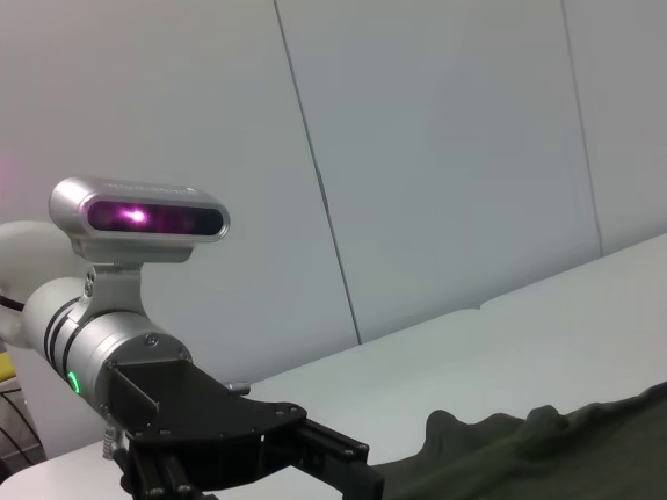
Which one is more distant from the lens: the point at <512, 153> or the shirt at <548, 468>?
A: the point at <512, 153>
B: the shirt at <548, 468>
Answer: A
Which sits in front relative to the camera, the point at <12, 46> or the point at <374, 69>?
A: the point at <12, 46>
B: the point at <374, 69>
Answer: A
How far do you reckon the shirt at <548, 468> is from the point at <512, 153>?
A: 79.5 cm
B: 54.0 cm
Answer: B
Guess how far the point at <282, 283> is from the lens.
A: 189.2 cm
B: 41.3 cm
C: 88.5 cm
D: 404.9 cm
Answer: C
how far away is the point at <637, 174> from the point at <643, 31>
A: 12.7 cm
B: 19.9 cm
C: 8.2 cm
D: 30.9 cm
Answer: B
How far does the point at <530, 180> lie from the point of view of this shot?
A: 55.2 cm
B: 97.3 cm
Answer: B
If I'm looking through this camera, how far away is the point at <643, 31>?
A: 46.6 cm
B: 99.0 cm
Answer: B
